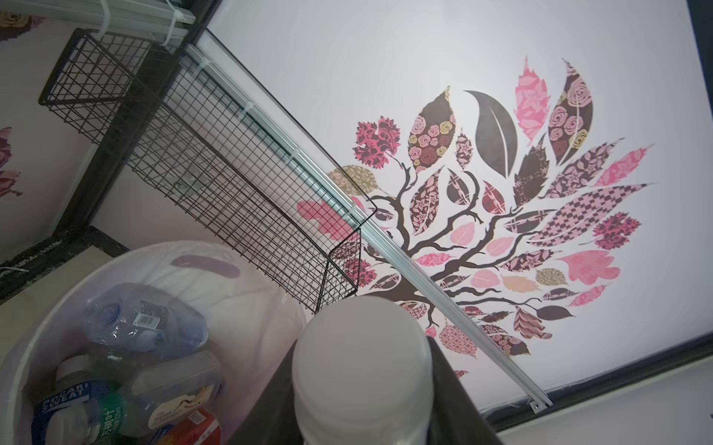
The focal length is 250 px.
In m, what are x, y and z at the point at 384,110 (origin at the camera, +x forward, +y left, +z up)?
(0.406, -0.039, 0.155)

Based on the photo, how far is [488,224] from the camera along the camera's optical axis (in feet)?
1.648

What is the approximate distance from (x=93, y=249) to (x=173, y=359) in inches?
11.55

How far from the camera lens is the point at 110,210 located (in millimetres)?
494

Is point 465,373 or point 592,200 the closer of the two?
point 592,200

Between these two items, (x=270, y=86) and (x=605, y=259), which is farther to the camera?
(x=605, y=259)

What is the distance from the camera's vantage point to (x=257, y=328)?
0.398 metres

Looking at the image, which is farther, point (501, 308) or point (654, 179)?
point (501, 308)

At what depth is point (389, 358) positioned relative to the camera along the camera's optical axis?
0.070 metres

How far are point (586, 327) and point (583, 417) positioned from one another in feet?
0.919

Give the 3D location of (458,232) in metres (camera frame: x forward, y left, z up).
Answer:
(0.515, -0.203, -0.040)

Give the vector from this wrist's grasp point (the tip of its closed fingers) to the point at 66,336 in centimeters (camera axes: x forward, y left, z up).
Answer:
(17.1, 31.3, -7.4)

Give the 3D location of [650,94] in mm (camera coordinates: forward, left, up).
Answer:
(385, -450, 171)

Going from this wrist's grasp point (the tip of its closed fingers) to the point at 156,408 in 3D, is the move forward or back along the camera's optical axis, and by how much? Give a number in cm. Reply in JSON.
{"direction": "forward", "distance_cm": 21.3}

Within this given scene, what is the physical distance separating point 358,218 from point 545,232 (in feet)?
1.265

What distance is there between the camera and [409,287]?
1.969 ft

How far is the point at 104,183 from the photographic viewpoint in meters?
0.444

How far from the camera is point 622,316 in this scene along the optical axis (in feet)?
2.004

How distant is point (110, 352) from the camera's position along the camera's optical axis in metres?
0.334

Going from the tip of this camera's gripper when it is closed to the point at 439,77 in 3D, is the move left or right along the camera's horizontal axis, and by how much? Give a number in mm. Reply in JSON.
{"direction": "right", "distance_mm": 121}

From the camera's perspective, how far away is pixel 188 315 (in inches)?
15.30

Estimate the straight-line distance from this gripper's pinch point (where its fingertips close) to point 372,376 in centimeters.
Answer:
2.9

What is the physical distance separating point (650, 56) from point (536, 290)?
1.458 ft

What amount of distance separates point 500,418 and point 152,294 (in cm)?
103.3

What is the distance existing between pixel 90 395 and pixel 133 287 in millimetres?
126

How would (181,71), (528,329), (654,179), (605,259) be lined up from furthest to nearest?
(528,329)
(605,259)
(654,179)
(181,71)

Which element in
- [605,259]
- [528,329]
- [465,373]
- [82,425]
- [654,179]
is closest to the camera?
[82,425]
